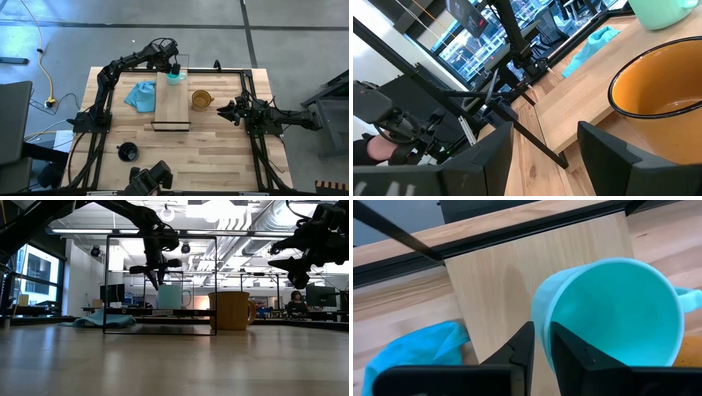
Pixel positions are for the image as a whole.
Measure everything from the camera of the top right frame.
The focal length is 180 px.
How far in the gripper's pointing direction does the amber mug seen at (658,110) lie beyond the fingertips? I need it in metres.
0.123 m
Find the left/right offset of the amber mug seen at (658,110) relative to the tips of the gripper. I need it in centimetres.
right by 16.3 cm
